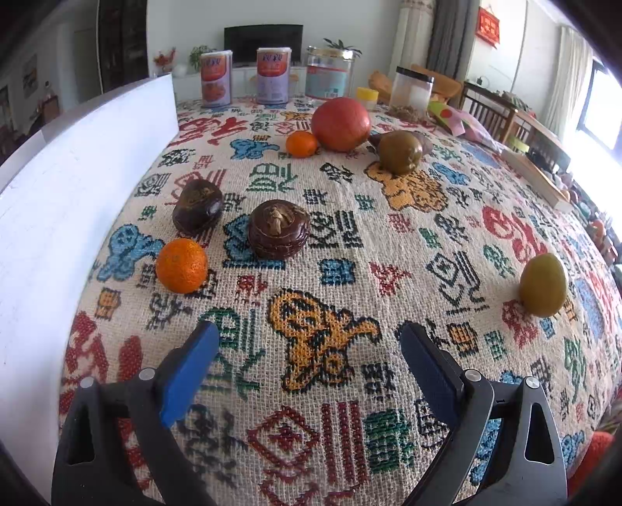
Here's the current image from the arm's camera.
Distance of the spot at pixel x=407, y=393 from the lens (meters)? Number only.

0.101

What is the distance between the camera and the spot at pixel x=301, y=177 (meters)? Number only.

0.218

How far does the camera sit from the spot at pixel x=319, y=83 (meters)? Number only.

0.366

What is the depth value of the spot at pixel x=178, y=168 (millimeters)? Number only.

221

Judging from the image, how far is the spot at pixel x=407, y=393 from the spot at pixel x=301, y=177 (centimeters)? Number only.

19.5

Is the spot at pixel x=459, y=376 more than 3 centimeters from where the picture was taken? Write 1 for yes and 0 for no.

1

